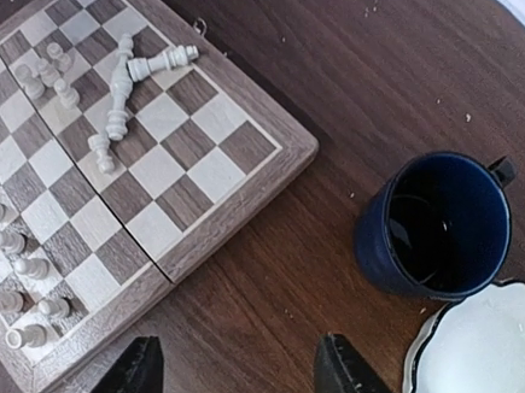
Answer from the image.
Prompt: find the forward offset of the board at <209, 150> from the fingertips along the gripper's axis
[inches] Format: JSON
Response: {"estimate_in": 7.9}

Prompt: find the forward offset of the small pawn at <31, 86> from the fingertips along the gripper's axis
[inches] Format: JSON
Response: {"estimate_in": 9.6}

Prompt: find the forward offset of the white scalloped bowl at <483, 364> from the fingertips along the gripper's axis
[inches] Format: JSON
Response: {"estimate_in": 3.4}

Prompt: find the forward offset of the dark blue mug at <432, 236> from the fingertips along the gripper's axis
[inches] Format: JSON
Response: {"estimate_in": 6.4}

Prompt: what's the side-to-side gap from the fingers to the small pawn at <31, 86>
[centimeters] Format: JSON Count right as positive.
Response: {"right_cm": -17.2}

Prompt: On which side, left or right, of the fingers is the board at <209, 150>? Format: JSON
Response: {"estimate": "left"}

